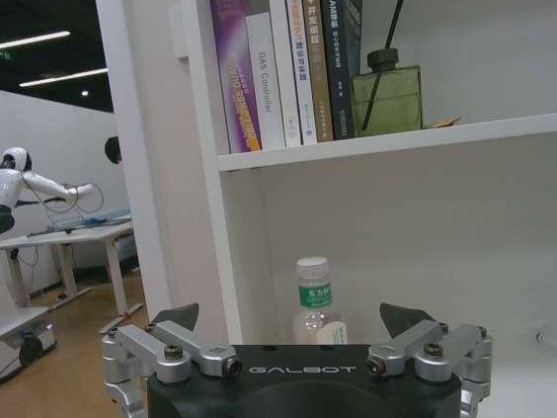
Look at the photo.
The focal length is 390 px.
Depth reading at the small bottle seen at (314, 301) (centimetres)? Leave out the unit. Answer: 48.0
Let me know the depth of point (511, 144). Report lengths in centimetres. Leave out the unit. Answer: 63.0
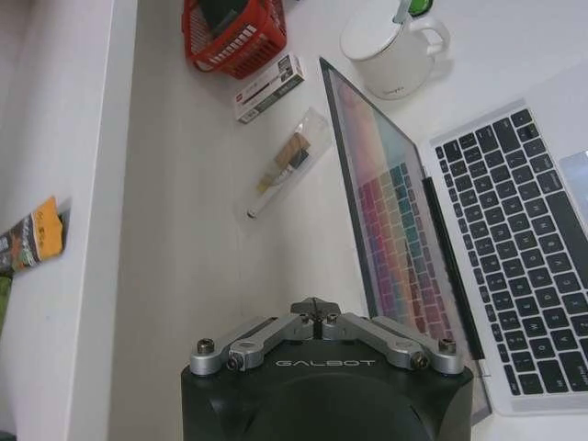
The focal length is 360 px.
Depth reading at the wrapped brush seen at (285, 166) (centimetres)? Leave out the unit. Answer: 57.5
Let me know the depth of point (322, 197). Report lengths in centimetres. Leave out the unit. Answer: 53.4
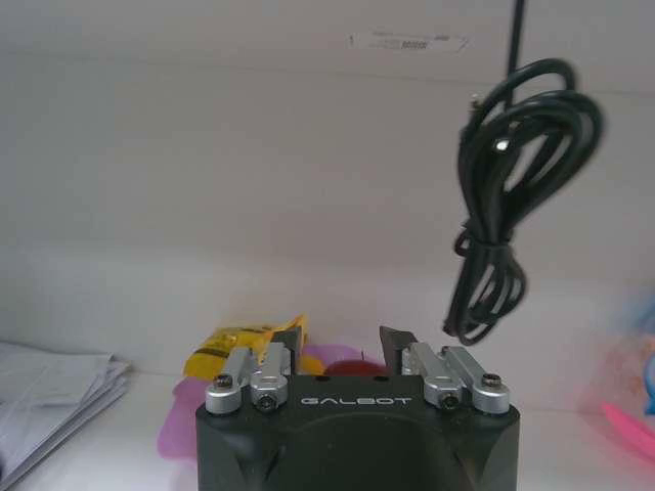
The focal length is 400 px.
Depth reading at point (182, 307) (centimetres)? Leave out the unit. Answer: 49.1
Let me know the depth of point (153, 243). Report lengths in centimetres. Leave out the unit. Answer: 47.1
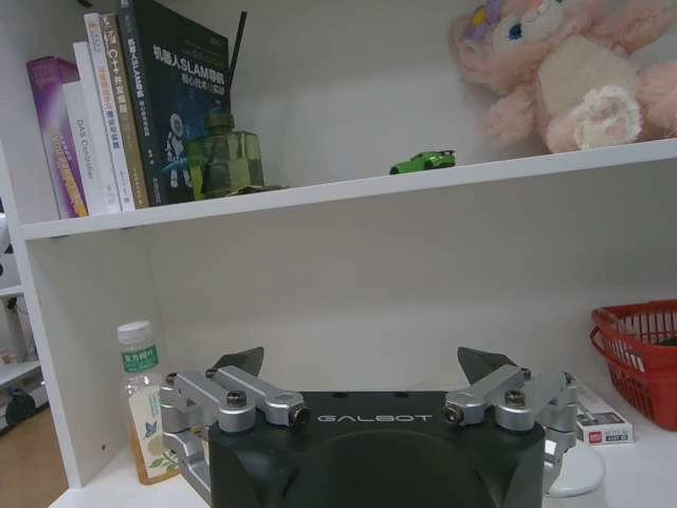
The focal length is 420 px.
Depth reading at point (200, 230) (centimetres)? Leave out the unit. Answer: 71.5
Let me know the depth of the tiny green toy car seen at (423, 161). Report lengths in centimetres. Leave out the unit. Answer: 47.6
